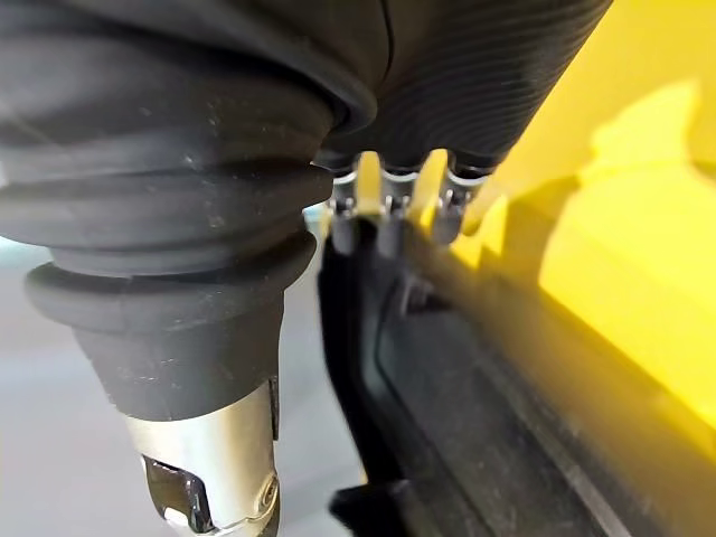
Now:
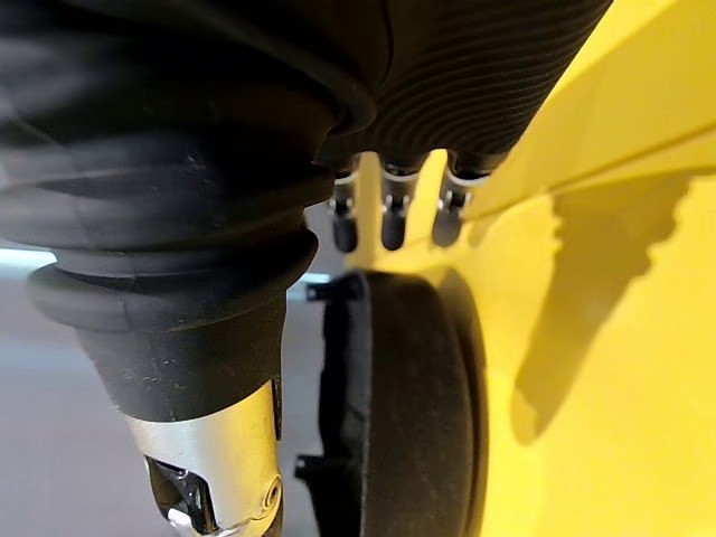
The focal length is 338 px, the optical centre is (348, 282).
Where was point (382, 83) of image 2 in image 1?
on the gripper
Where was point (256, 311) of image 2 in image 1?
on the gripper
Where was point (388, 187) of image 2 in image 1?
on the gripper
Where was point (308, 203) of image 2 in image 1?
on the gripper
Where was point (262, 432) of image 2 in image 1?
on the gripper
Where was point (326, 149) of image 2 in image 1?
on the gripper
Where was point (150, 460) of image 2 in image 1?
on the gripper
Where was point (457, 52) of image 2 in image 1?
on the gripper
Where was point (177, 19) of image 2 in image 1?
on the gripper
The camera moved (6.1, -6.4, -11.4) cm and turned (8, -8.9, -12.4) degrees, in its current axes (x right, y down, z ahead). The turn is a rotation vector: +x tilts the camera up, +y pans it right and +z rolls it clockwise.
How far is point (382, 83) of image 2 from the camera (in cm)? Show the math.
Same point in image 1: it moves with the camera, so can't triangulate
Depth ≈ 7.0 cm
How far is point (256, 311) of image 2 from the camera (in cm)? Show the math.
Same point in image 1: it moves with the camera, so can't triangulate
Depth ≈ 6.0 cm
